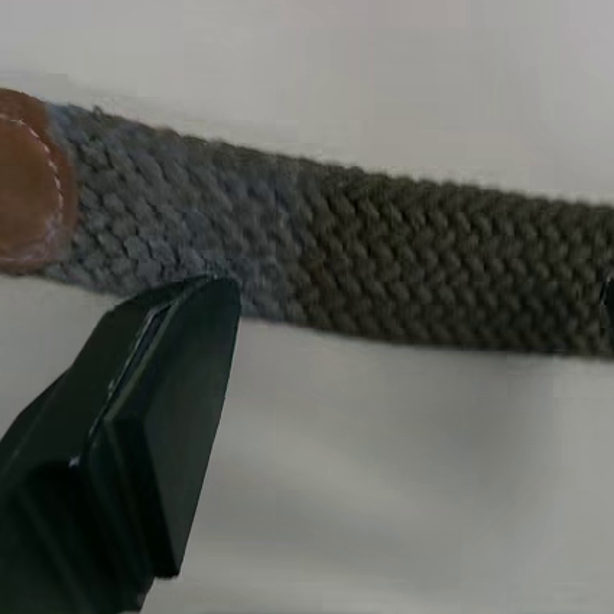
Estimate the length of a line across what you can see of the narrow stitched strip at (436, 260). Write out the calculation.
True size ≈ 3.2 cm
Edge pixels: (423, 343), (448, 184)
Size in pixels = √((448 - 423)² + (343 - 184)²) = 161 px
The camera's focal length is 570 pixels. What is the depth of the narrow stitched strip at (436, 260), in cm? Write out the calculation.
Distance from the camera = focal length · true size / size in pixels = 570 · 3.2 / 161 = 11.3 cm
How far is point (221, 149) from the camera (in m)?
0.10
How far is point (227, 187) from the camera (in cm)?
10.3
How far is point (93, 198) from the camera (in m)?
0.10
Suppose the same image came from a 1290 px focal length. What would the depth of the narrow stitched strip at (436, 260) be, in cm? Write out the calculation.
Distance from the camera = focal length · true size / size in pixels = 1290 · 3.2 / 161 = 25.6 cm
